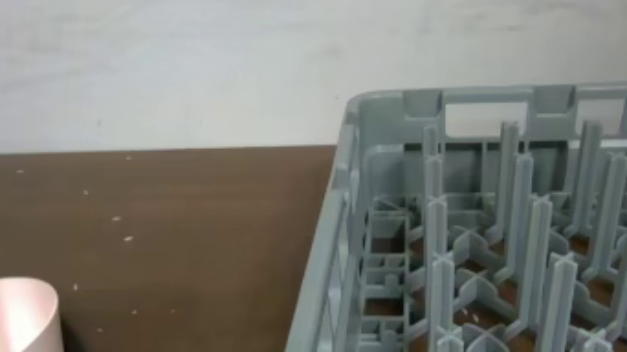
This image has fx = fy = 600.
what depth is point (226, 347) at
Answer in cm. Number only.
36.3
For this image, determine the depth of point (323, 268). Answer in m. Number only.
0.256
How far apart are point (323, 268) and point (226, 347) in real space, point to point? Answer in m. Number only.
0.138
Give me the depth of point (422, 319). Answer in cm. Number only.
34.3
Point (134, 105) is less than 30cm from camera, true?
no
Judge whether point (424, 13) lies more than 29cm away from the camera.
yes
